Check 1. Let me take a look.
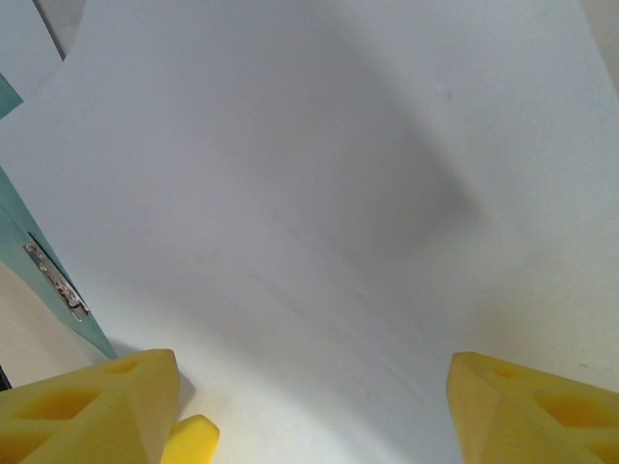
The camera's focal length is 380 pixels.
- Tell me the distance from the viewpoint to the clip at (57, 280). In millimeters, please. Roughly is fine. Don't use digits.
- Three hundred eighty-three millimetres.
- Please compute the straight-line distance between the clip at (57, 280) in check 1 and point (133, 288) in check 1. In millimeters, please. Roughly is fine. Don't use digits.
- One hundred ninety-one millimetres.
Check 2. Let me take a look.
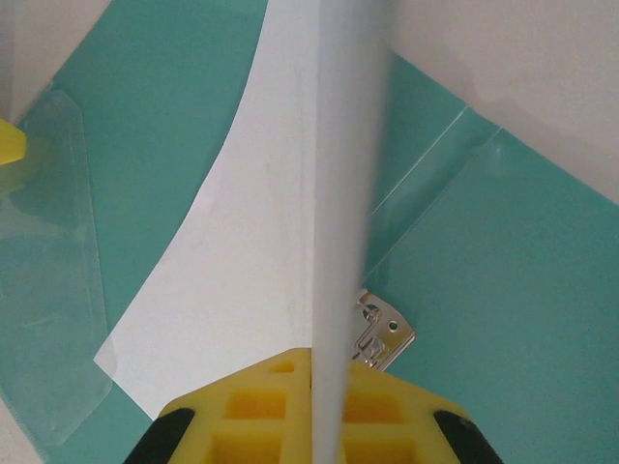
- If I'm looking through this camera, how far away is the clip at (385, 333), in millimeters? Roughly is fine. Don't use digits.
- One hundred eighty-eight millimetres.
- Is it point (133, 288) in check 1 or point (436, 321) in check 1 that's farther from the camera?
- Point (133, 288) in check 1.
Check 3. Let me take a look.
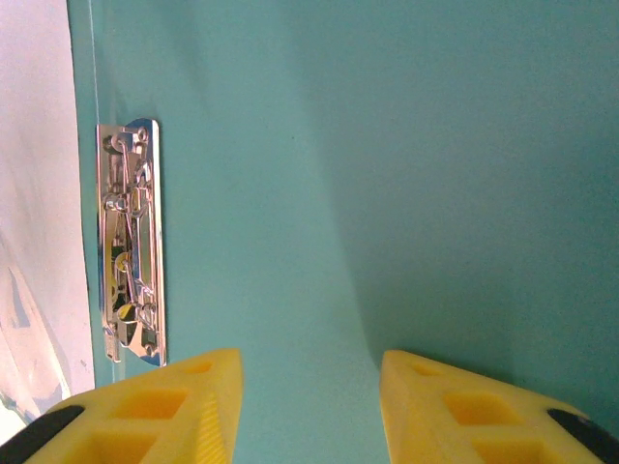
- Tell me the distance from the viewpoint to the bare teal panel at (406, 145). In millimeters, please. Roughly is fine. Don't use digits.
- Eighty-four millimetres.
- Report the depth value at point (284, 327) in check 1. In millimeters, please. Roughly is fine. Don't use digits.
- One hundred fifty-five millimetres.
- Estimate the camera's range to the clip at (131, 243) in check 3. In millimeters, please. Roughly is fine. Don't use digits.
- One hundred forty-nine millimetres.
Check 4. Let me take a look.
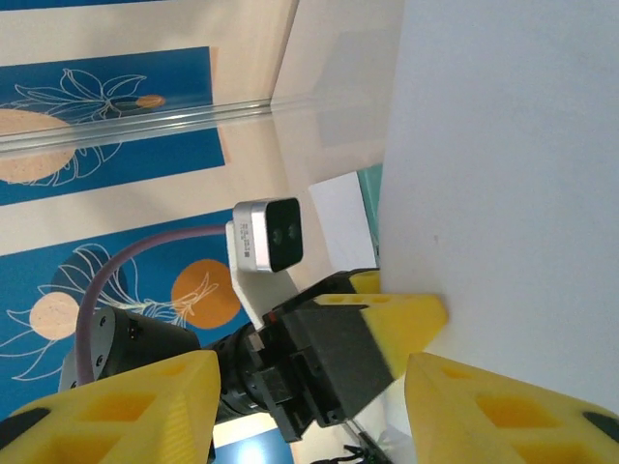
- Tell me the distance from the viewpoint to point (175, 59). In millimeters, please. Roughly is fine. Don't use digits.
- Six hundred seventy-six millimetres.
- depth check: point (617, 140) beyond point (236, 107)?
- No.
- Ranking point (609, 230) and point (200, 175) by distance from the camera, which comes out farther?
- Point (200, 175).
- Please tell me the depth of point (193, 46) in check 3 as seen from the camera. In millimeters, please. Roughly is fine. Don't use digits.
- One hundred twenty-five millimetres.
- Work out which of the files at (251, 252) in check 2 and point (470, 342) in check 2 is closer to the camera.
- Point (470, 342) in check 2.
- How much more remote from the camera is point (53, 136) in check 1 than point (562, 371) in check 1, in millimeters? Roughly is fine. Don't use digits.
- One hundred eighteen millimetres.
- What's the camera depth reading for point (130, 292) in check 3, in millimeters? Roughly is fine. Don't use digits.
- One hundred fifty-four millimetres.
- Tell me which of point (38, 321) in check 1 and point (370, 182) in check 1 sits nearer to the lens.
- Point (370, 182) in check 1.
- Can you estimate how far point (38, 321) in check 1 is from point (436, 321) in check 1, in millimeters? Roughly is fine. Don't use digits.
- Nine hundred sixteen millimetres.
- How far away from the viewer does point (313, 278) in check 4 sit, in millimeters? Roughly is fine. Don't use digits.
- Eight hundred forty-eight millimetres.
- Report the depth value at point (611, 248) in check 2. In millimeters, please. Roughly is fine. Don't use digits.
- One hundred seventy-four millimetres.
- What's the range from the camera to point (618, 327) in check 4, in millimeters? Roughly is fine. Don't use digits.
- One hundred eighty-four millimetres.
